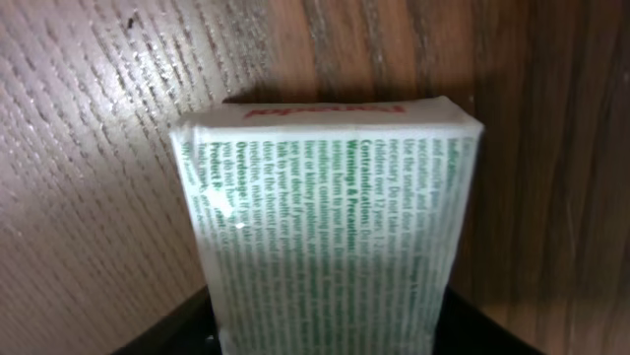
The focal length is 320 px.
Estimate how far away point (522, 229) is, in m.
0.09
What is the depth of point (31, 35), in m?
0.07
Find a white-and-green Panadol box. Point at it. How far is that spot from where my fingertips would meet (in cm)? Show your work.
Where the fingertips would meet: pixel (314, 291), depth ≈ 9.5 cm
White-and-green Panadol box: pixel (327, 183), depth ≈ 5.8 cm
Ahead = object depth − fingertip depth = 5.8 − 9.5 = -3.7 cm
Right of the fingertips ≈ 0.3 cm
Down from the fingertips ≈ -3.3 cm
Straight-line distance = √(ahead² + right² + down²) = √((-3.7)² + 0.3² + (-3.3)²) = 5.0 cm
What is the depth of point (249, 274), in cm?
6.6
